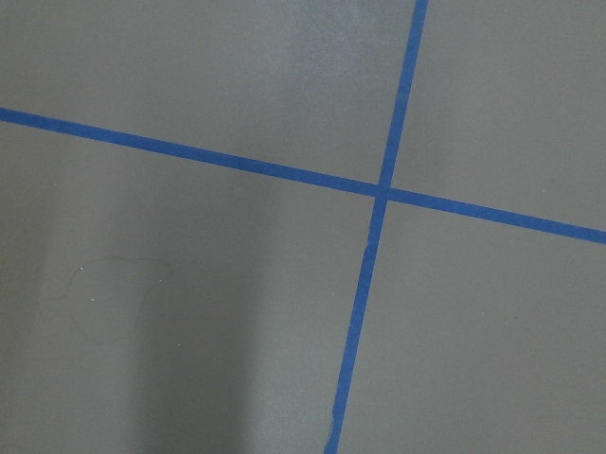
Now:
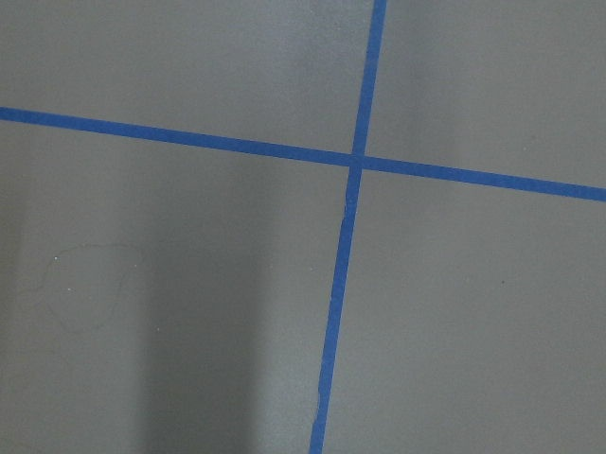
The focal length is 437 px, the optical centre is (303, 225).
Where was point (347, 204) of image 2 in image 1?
[371, 233]
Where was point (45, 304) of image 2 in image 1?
[67, 313]
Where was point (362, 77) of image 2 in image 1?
[392, 111]
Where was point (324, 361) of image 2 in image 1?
[339, 385]
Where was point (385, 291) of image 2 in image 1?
[403, 320]
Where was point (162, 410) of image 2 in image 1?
[177, 424]
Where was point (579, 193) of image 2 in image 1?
[592, 236]
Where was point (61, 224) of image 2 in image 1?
[88, 235]
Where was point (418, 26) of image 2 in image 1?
[449, 66]
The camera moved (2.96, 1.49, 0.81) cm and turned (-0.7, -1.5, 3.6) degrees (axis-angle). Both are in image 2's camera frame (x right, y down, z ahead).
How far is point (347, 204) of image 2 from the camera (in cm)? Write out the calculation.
Same point in image 1: (371, 233)
Lens distortion: small
Without the rotation = (371, 233) rotated by (0.7, 1.5, -3.6) degrees = (383, 223)
Shift in x = 383 - 347 = 36 px
Pixels from centre = 383 - 303 = 80 px
Depth = (focal length * move right - pixels from centre * move ahead) / shift = (437 * 2.96 - 80 * 0.81) / 36 = (1293.52 - 64.8) / 36 = 1228.72 / 36 = 34.1 cm
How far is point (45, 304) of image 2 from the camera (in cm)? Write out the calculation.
Same point in image 1: (67, 313)
Lens distortion: small
Without the rotation = (67, 313) rotated by (0.7, 1.5, -3.6) degrees = (88, 320)
Shift in x = 88 - 45 = 43 px
Pixels from centre = 88 - 303 = -215 px
Depth = (focal length * move right - pixels from centre * move ahead) / shift = (437 * 2.96 - (-215) * 0.81) / 43 = (1293.52 - (-174.15)) / 43 = 1467.67 / 43 = 34.1 cm
